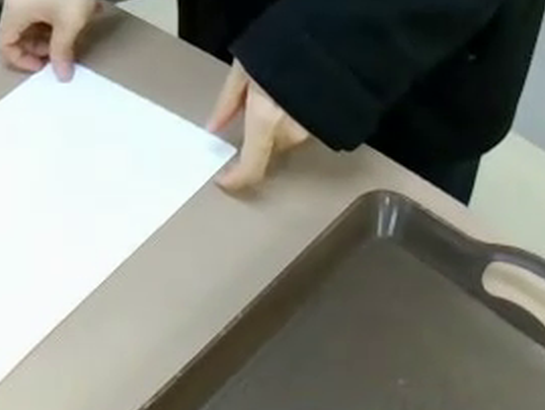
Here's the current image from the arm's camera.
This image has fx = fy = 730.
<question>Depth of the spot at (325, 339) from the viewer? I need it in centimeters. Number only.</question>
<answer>48.0</answer>
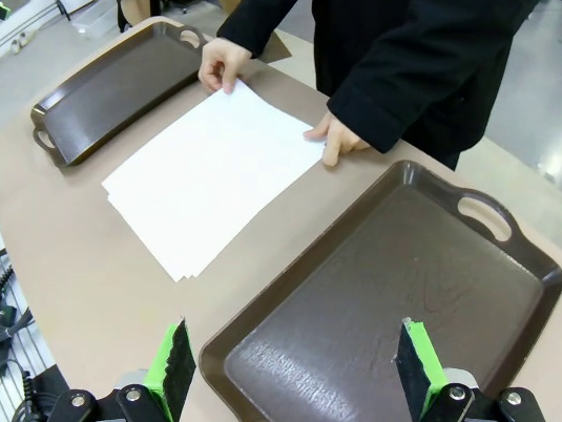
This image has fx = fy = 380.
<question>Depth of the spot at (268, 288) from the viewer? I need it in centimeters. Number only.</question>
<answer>42.7</answer>
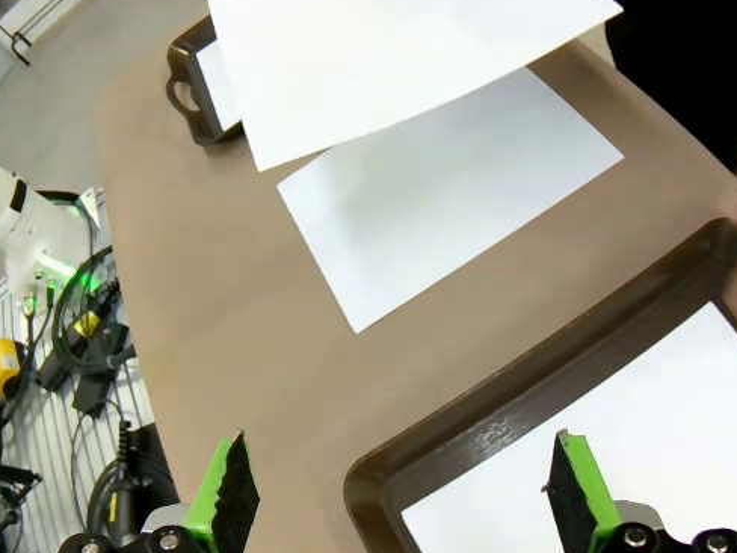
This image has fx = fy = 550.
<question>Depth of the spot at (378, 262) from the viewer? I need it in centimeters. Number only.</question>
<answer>50.5</answer>
